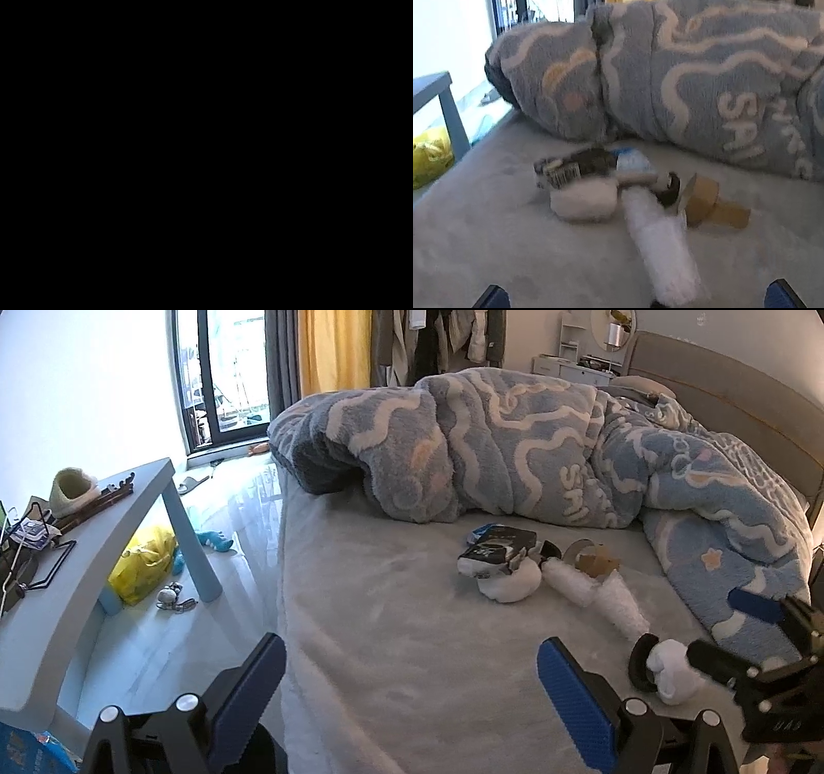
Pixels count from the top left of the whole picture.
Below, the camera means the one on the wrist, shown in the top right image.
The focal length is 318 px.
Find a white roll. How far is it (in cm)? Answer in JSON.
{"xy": [663, 252], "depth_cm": 21.0}
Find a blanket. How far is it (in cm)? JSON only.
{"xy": [767, 93], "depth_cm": 34.8}
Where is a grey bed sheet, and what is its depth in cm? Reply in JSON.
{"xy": [514, 258], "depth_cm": 24.1}
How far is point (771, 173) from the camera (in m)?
0.360
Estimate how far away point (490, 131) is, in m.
0.451
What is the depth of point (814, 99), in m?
0.334
